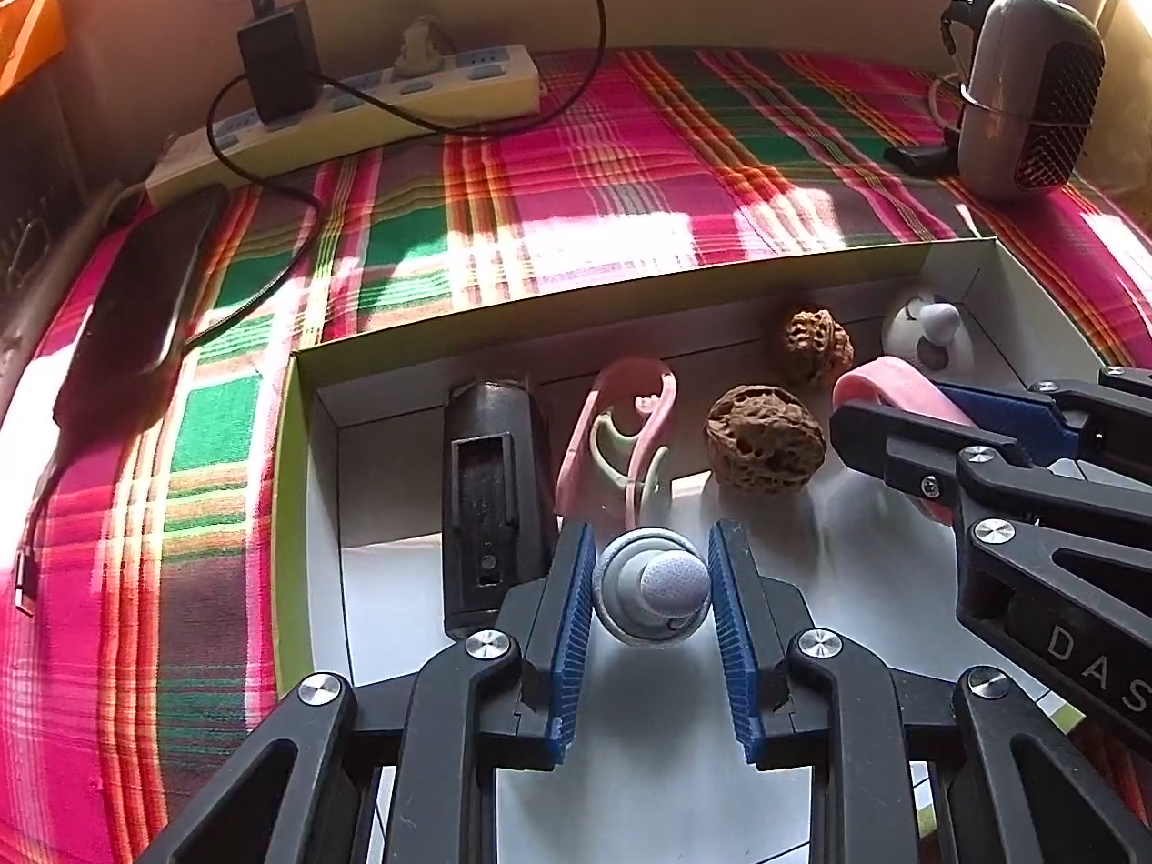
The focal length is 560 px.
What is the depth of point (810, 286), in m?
0.169
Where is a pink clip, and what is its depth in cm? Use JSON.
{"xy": [631, 381], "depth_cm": 14.9}
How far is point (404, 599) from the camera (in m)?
0.124
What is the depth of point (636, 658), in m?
0.121
